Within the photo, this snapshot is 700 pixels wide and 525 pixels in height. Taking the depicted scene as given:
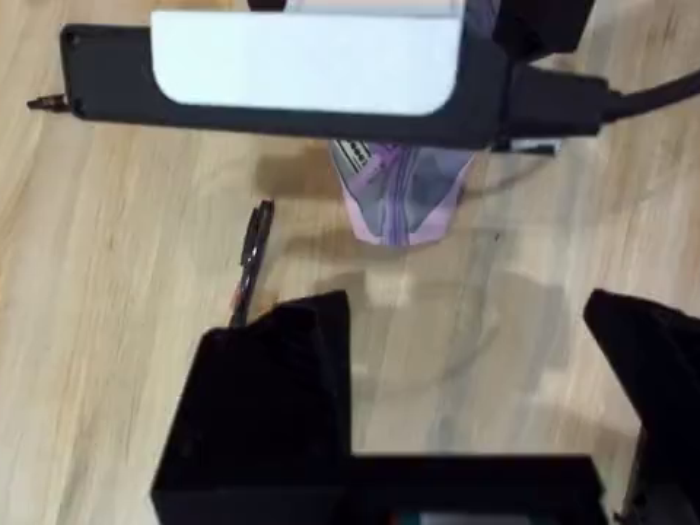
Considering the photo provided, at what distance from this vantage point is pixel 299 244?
0.420 m

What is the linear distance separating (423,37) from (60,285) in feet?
1.326

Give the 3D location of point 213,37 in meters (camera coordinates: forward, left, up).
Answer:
(0.139, 0.036, 0.059)

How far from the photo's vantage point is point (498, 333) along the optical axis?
1.328ft

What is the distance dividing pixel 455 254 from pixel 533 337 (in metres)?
0.085

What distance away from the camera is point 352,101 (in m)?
0.139

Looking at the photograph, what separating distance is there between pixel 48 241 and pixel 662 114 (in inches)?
19.46

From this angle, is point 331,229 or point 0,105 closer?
point 331,229

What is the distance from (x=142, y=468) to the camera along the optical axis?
0.423 meters

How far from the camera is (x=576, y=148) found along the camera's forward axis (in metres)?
0.406

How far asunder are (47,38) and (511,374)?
0.466m

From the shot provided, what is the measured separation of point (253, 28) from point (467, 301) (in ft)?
1.009

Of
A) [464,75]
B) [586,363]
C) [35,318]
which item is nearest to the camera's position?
[464,75]

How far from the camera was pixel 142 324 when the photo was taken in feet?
1.405

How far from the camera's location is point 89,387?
430 mm

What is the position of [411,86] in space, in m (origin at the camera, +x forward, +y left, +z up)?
(0.136, -0.016, 0.045)

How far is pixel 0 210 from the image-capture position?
1.452 feet

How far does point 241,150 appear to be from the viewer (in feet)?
1.401

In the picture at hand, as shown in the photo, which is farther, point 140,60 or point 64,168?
point 64,168

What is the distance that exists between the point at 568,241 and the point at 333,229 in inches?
7.06

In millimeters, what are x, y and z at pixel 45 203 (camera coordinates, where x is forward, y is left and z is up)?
(439, 252, 49)

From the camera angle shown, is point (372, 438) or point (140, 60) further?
point (372, 438)

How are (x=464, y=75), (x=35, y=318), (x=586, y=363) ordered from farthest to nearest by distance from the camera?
(x=35, y=318), (x=586, y=363), (x=464, y=75)
